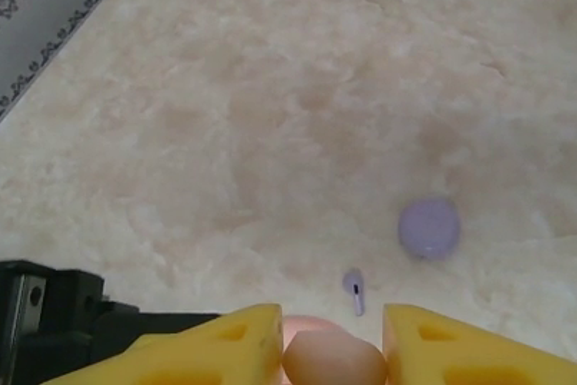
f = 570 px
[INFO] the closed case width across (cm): 4.9
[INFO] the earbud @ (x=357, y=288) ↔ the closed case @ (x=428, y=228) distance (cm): 7.4
